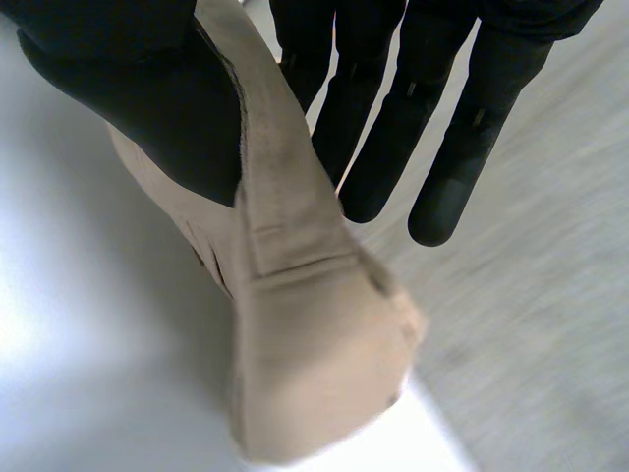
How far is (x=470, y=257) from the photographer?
0.524m

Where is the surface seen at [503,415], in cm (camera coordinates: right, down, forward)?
(24.0, 22.7, 47.7)

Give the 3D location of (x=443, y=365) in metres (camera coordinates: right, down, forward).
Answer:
(0.179, 0.179, 0.520)

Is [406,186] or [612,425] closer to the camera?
[612,425]

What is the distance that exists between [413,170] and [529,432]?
0.371 m

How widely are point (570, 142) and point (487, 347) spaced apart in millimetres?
282

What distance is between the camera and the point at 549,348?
46.4 centimetres

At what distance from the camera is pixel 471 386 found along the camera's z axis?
500 millimetres

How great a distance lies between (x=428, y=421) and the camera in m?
0.507

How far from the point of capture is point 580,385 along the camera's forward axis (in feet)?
1.458

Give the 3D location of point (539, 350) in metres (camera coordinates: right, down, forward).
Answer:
(0.279, 0.144, 0.470)

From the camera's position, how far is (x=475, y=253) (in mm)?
522

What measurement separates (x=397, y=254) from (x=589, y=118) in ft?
0.972

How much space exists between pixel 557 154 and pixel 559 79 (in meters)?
0.103

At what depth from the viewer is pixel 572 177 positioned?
479mm

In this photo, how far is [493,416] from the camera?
482mm

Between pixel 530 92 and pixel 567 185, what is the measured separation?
0.137 meters

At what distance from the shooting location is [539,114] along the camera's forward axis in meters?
0.508

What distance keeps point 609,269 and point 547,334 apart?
0.103 metres
